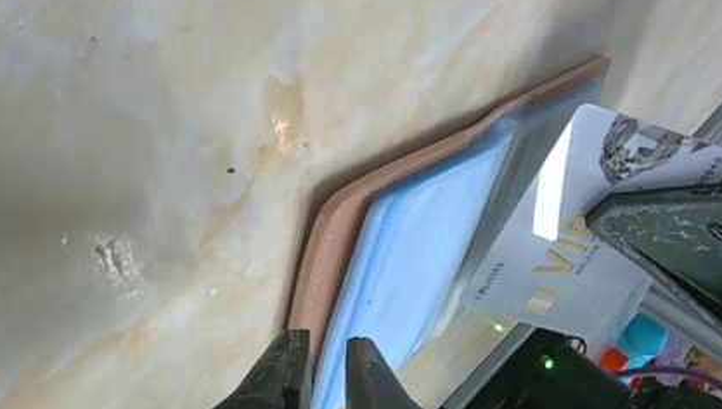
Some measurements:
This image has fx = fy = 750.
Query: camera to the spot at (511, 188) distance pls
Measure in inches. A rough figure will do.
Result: 10in
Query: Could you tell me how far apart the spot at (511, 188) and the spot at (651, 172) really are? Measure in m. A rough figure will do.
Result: 0.04m
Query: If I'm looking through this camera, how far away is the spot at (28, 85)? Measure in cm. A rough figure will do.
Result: 10cm
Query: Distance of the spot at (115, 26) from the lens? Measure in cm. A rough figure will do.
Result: 11cm
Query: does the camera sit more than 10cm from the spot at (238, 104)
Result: Yes
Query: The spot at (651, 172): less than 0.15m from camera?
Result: No
